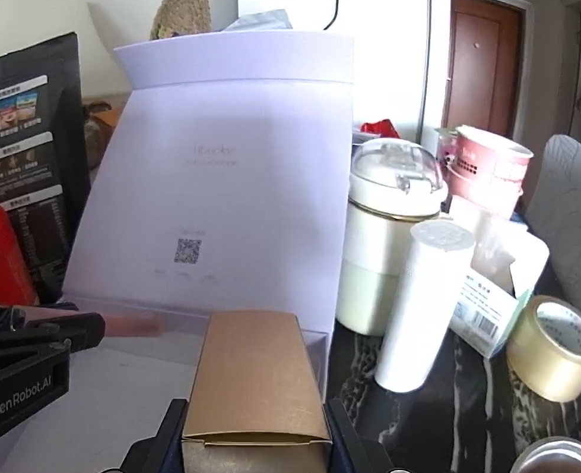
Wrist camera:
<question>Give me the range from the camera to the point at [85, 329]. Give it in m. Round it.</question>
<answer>~0.16m</answer>
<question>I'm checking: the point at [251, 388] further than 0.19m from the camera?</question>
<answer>No</answer>
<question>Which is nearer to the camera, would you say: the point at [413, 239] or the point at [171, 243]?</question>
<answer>The point at [413, 239]</answer>
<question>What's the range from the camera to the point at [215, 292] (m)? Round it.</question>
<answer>~0.25m</answer>
